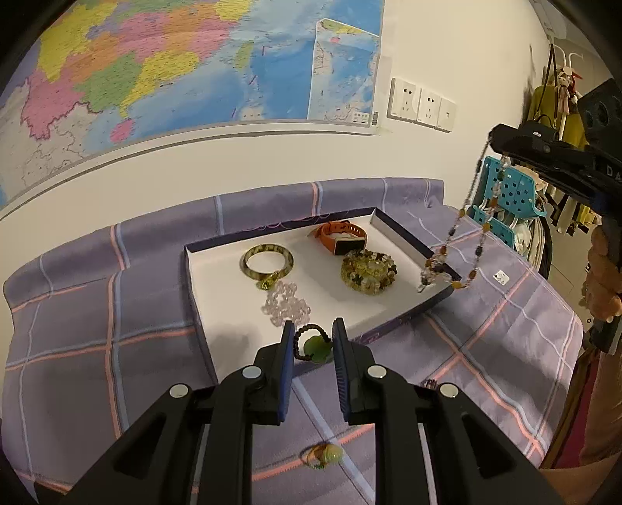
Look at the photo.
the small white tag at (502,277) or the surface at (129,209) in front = surface at (129,209)
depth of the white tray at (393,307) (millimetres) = 258
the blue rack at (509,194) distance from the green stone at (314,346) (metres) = 0.94
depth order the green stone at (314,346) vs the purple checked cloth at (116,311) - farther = purple checked cloth
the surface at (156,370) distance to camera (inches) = 7
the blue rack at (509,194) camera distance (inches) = 24
